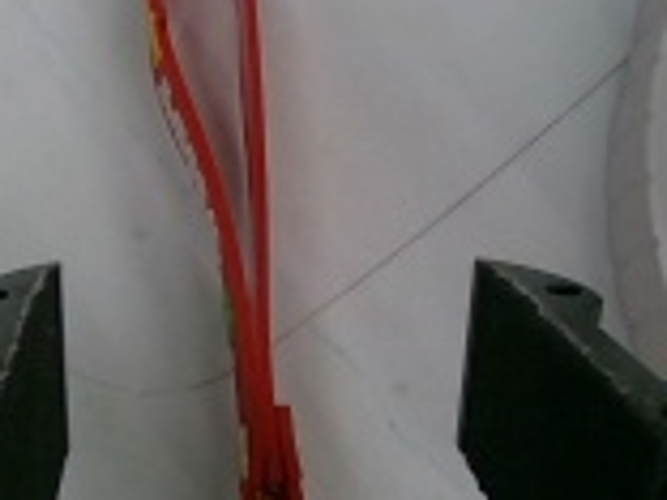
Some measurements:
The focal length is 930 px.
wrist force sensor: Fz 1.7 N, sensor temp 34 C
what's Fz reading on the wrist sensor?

1.7 N

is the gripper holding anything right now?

no, nothing

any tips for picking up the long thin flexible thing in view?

Close the jaws gently around it and lift slowly so it doesn't slip or snag.

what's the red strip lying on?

a whitish surface

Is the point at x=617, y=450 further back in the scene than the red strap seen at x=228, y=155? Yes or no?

No.

